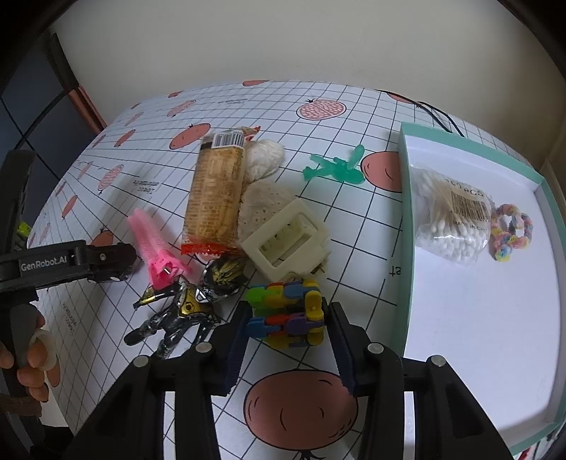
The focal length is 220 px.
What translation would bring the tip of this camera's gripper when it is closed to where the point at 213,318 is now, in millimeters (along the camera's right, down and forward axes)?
(-49, 10, 4)

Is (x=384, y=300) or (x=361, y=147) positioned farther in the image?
(x=361, y=147)

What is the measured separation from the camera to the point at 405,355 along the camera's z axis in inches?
4.30

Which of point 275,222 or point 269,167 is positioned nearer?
point 275,222

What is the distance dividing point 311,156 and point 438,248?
141mm

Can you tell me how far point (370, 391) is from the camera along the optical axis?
0.204ft

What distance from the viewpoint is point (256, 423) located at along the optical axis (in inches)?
4.17

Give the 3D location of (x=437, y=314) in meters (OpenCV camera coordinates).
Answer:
(0.101, 0.044, 0.115)

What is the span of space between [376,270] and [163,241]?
170mm

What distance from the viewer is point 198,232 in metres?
0.139

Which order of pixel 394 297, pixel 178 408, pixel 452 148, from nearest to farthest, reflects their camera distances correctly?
pixel 178 408 < pixel 394 297 < pixel 452 148

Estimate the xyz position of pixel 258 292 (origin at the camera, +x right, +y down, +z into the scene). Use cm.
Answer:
(-1.5, 2.3, 11.4)

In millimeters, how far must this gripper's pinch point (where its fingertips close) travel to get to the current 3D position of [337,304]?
33

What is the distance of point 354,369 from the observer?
68mm

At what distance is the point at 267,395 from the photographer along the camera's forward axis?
0.115 m

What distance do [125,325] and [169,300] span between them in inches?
2.37

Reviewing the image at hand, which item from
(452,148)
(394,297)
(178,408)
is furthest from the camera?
(452,148)

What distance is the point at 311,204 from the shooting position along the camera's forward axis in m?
0.176

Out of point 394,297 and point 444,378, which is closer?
point 444,378

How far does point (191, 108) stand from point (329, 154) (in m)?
0.331

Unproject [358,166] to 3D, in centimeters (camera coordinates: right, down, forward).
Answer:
(6.9, -7.8, 18.9)

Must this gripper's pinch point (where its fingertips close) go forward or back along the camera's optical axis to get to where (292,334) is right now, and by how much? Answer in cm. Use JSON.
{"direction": "back", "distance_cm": 2.2}

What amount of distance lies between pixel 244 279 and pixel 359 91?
1.097ft

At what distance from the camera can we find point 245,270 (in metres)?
0.158

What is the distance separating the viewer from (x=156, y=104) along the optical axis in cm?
44.6

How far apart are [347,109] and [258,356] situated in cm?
30.0

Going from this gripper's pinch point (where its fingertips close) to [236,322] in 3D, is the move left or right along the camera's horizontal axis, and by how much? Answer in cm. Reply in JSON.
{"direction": "left", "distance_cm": 2.5}
